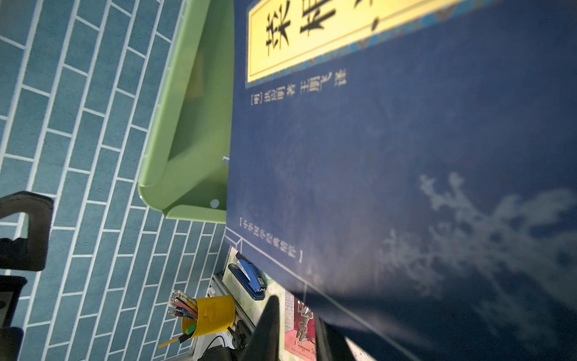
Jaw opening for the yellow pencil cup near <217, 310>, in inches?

4.0

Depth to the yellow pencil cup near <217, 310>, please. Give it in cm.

57.4

